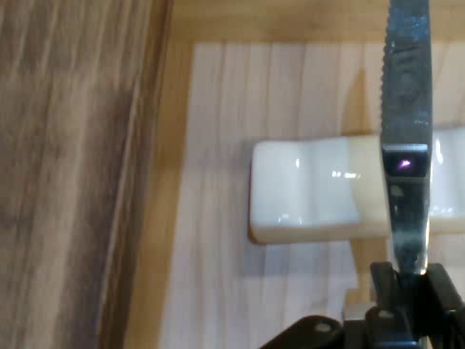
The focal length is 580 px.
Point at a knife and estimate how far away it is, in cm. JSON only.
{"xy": [407, 55], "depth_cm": 15.2}
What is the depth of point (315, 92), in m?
0.28
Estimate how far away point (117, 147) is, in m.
0.15
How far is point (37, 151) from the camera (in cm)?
15.6
